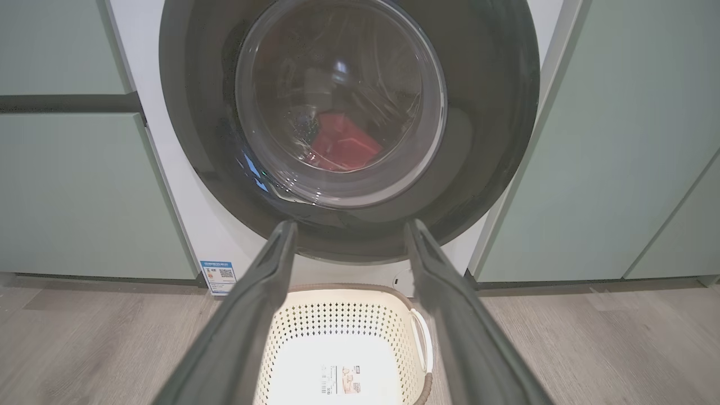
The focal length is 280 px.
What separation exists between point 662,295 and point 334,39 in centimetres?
111.5

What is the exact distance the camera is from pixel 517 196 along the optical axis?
0.519m

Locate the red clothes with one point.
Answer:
[343,143]

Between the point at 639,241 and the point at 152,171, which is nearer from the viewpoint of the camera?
the point at 152,171

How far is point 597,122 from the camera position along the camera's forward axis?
17.48 inches

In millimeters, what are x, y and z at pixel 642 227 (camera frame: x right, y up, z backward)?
(635, -73, -589)

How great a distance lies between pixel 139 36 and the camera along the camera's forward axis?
348 mm

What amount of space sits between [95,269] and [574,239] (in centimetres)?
108.3

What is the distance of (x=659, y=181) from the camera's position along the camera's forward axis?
20.54 inches

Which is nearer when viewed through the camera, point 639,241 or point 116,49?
point 116,49

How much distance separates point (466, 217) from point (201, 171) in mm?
416

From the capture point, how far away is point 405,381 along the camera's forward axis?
1.632ft

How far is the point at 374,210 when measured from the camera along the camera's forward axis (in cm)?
47.9

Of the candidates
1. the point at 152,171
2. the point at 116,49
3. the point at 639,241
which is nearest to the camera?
the point at 116,49

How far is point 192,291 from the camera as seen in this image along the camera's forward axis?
722 mm

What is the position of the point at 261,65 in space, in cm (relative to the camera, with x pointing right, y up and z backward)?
(-14.0, 18.7, -39.5)

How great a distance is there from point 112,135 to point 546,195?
2.525ft

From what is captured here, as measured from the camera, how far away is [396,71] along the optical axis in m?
0.402
